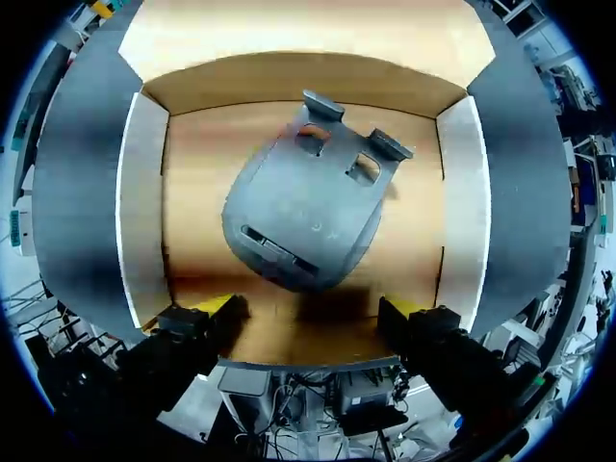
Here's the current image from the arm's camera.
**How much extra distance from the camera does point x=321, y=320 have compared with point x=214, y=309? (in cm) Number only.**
3.2

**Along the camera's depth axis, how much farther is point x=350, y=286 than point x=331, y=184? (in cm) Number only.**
2.0

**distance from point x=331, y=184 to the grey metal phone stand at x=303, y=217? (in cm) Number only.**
2.0

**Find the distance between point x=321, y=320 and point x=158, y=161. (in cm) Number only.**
14.1

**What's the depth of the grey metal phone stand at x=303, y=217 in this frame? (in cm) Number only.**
9.2

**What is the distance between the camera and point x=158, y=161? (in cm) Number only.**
9.5

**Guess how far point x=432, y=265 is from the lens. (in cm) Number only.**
11.1

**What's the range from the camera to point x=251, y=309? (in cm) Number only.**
11.0

